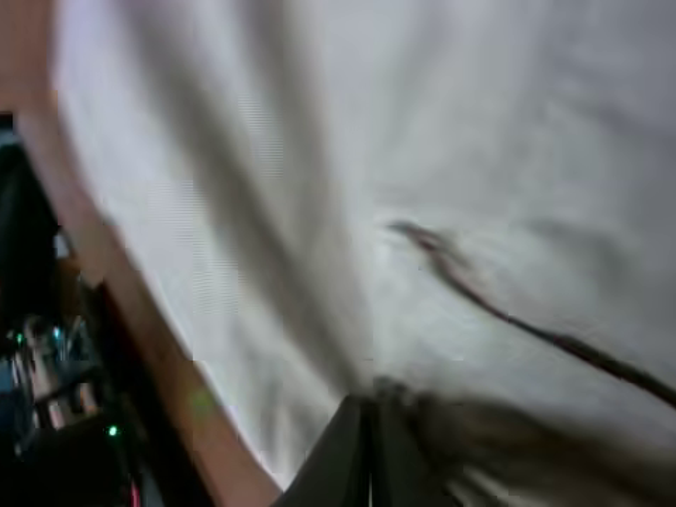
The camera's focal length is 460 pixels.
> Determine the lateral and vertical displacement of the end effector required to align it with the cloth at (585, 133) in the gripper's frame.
right 4.2 centimetres, then up 5.5 centimetres
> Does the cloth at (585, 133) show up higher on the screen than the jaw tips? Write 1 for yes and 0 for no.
1
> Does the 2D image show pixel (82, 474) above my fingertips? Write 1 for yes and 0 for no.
0
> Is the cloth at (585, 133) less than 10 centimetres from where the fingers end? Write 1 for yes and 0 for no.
1
